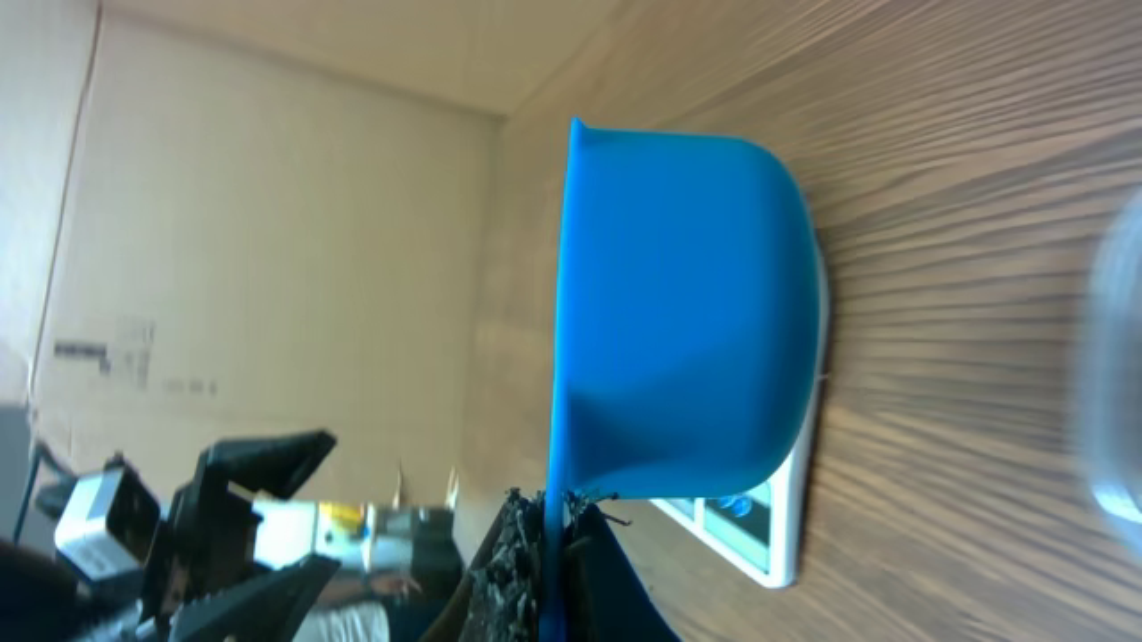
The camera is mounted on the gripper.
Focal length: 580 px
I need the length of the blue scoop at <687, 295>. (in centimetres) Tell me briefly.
Around 7.2 cm, longest side.

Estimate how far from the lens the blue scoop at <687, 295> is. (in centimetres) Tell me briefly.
The depth is 10.1 cm.

